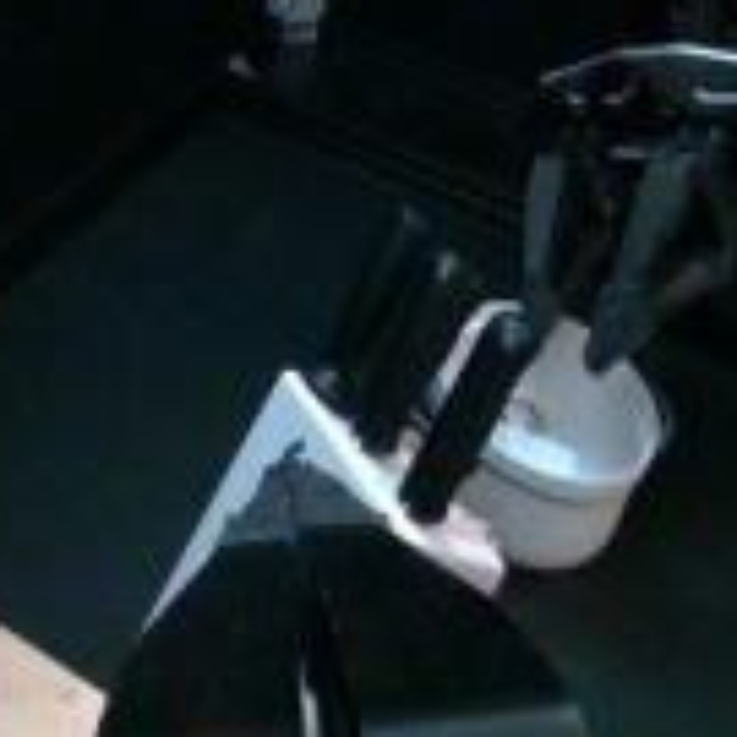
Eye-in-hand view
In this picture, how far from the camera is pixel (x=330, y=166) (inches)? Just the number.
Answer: 27.6
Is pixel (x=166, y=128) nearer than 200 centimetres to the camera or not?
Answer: yes
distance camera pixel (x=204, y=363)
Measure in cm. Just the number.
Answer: 51.4
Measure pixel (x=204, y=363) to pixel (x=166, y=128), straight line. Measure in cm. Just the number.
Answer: 22.1
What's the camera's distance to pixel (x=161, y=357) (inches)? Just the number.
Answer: 20.0
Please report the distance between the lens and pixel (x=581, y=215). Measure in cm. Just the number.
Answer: 43.4
